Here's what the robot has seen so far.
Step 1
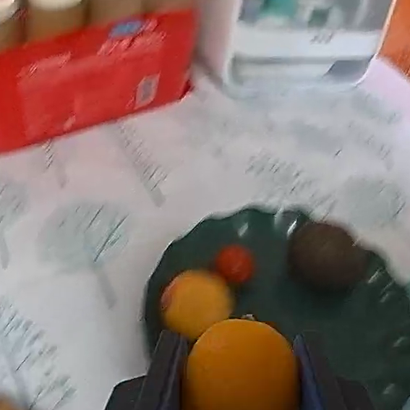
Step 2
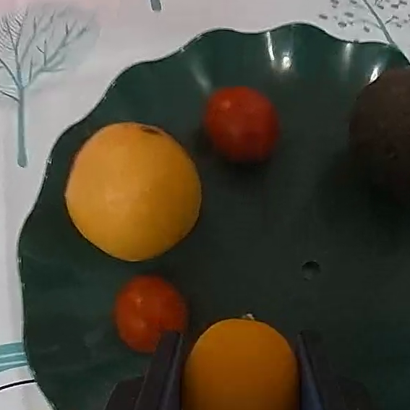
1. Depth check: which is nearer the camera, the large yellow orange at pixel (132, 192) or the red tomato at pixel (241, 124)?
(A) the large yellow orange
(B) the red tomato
A
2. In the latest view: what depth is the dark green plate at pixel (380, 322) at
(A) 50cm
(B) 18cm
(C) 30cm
B
